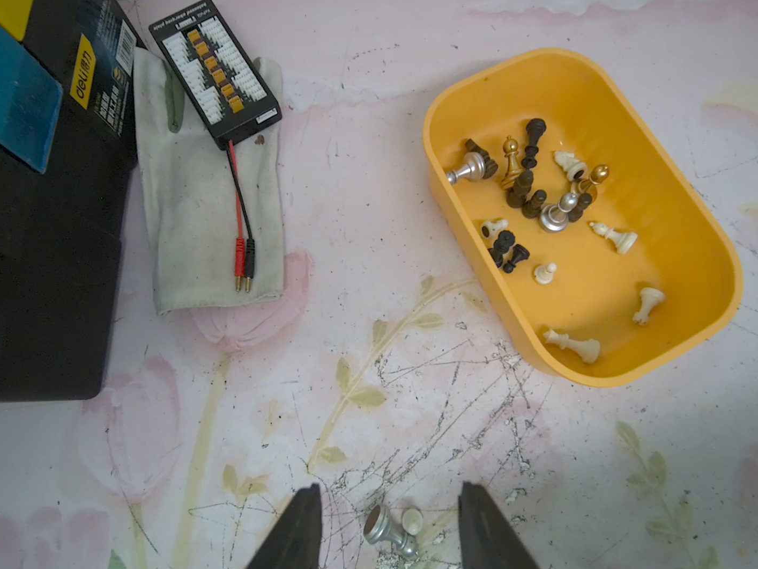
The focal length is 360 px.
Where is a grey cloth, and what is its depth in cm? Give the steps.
Location: (185, 168)
Edges: (142, 182), (277, 174)
Apparent size = √((277 - 142)² + (182 - 174)²) = 135 px
Actual size ≈ 11.9 cm
Depth = focal length × actual size / apparent size = 360 × 11.9 / 135 = 31.7 cm
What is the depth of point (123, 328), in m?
0.311
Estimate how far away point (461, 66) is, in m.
0.376
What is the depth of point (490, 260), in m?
0.254
